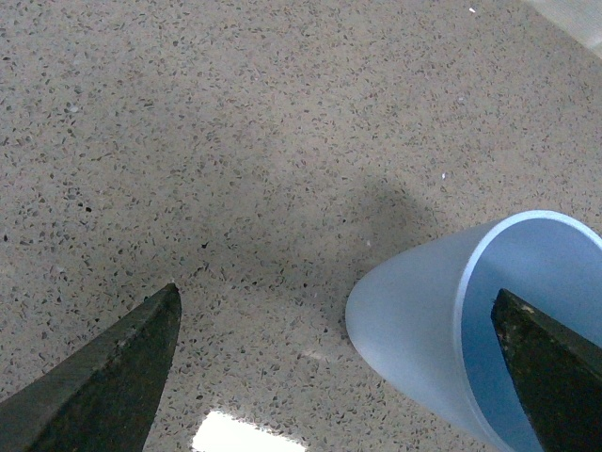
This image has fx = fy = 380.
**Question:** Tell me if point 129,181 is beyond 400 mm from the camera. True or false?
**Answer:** false

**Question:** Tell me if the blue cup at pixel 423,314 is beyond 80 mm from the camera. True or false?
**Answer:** true

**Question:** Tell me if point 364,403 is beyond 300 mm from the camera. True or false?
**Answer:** false

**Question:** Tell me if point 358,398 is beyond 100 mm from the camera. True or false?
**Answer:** true

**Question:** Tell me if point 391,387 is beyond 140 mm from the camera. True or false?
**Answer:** true

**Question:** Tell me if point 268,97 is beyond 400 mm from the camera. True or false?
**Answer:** false

